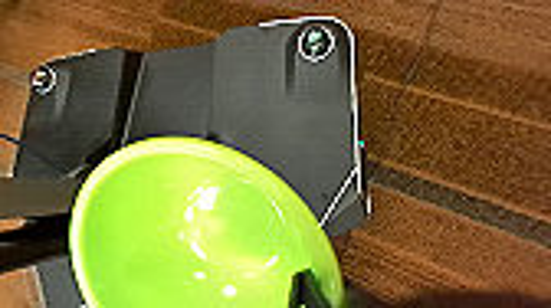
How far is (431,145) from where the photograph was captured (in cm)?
65.5

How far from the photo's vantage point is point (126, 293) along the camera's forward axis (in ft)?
0.460

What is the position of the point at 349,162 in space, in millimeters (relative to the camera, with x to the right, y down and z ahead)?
(102, 11, 408)

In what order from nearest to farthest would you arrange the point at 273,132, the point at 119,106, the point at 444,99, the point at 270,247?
the point at 270,247
the point at 273,132
the point at 119,106
the point at 444,99

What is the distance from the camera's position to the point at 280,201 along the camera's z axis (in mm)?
120

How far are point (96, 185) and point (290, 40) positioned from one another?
1.281 feet

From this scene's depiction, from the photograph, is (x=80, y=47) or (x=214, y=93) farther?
(x=80, y=47)

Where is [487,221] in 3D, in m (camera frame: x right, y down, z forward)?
(0.444, 0.141, 0.619)

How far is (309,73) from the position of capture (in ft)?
1.453

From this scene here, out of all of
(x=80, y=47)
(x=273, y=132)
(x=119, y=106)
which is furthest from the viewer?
(x=80, y=47)

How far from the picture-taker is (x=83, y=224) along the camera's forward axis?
5.03 inches

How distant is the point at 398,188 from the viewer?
66.4cm

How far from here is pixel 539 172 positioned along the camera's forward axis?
1.981 feet

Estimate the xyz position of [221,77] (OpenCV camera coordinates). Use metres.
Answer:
(-0.088, -0.127, 0.489)

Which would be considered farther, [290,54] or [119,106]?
[119,106]

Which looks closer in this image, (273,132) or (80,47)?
(273,132)

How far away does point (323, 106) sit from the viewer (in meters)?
0.433

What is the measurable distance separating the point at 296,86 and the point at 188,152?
0.345 m

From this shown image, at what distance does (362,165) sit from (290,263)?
0.294m

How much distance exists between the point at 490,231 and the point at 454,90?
31.0 centimetres

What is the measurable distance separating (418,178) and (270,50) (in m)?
0.433

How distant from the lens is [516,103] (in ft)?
2.045

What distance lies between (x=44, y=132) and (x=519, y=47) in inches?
38.99
